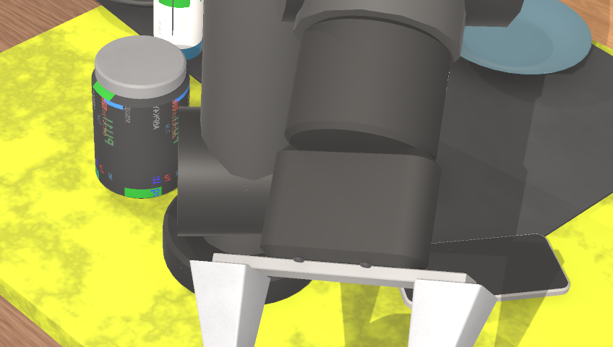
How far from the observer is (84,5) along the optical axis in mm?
2582

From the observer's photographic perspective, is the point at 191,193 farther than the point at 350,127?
Yes

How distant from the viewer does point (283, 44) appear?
869mm

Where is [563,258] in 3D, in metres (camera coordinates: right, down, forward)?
(0.236, 0.078, 1.103)

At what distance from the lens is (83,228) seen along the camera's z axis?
1083mm

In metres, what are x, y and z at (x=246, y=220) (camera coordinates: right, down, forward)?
(-0.049, 0.039, 0.982)

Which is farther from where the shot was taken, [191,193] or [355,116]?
[191,193]

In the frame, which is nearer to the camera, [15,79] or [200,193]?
[200,193]

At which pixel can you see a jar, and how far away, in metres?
[138,114], 1.048 metres

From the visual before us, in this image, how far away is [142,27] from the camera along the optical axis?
1329 millimetres

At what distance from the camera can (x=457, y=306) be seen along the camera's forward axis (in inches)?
20.71

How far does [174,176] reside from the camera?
1114 millimetres

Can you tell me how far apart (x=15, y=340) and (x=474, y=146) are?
0.937 metres

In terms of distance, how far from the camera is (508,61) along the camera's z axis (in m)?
1.328

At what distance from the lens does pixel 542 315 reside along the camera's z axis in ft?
3.431

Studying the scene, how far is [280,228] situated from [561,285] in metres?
0.548

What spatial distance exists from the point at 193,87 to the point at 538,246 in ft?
1.306

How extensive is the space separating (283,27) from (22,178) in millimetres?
384
